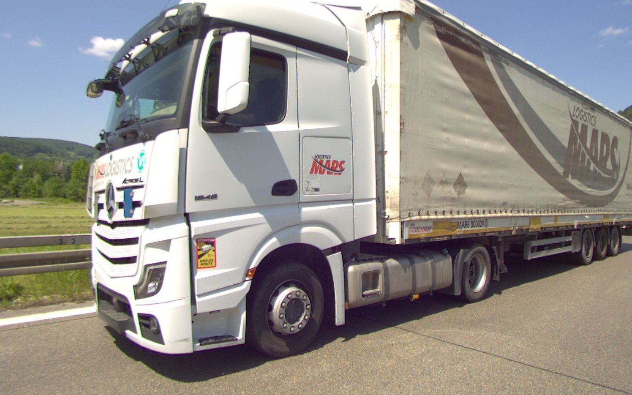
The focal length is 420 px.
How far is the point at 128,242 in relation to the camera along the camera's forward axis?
4393mm

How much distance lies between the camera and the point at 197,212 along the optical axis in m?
3.61

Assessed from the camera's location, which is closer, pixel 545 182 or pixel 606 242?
pixel 545 182

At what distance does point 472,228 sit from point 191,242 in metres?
4.48

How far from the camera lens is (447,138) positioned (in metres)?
5.90

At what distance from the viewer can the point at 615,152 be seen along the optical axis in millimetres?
11859

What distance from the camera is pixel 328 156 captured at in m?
4.48

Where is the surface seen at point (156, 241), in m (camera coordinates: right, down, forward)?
(-1.45, 0.39, 3.79)

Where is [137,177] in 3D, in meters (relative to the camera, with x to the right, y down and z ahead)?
(-1.77, -0.19, 4.11)

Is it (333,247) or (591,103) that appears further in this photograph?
(591,103)

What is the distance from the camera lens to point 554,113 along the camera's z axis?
8637 millimetres

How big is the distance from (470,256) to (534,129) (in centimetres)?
324

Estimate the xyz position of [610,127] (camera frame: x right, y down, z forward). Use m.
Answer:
(7.88, -1.81, 11.47)

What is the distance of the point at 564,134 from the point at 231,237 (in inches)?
320

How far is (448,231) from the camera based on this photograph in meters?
5.95

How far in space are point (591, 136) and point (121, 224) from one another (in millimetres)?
10676

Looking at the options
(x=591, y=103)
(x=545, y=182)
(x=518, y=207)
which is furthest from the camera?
(x=591, y=103)

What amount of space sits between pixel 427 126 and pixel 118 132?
12.4ft

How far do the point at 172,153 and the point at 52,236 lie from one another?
4296 millimetres

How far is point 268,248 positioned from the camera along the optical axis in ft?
13.0

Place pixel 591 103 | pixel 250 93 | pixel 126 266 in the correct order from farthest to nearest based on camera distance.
pixel 591 103, pixel 126 266, pixel 250 93

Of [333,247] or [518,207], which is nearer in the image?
[333,247]

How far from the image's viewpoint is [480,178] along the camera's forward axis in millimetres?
6538
